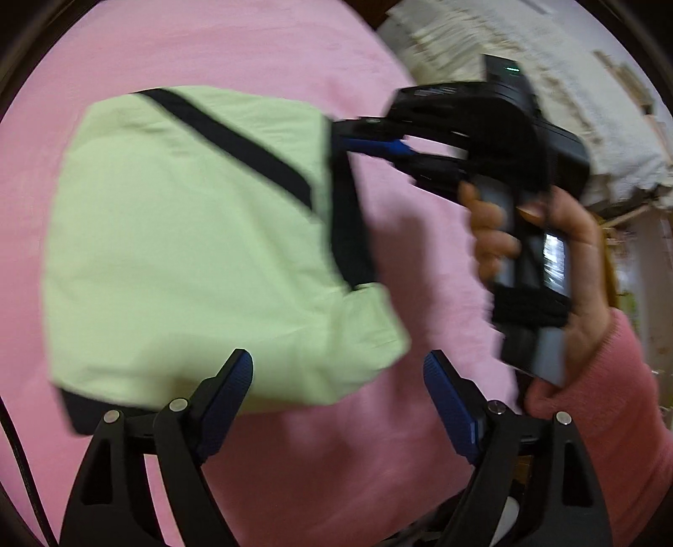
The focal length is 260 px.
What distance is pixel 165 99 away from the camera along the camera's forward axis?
0.172 m

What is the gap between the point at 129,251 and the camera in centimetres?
14.1

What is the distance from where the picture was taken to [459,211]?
302 millimetres

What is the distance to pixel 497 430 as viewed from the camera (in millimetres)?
55

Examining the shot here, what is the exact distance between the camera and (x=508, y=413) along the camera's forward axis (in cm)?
6.1

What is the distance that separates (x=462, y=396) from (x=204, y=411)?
0.084 meters

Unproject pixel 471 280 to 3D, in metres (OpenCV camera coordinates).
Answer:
(0.161, -0.006, 0.277)

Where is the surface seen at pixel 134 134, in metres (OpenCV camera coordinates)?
(-0.182, -0.138, 0.153)

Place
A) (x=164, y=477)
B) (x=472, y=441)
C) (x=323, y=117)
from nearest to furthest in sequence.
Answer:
(x=164, y=477), (x=472, y=441), (x=323, y=117)

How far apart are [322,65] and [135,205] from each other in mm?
312

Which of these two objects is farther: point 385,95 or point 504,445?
point 385,95

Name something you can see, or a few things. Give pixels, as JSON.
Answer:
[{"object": "light green garment", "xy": [181, 253]}, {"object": "pink bed cover", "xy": [252, 51]}]

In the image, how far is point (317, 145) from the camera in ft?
0.757

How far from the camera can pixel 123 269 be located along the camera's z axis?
5.44 inches

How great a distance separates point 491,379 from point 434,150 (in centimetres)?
31.9

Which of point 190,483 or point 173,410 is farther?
point 173,410

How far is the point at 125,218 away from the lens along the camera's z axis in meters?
0.143

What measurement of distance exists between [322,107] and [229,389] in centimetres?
28.9
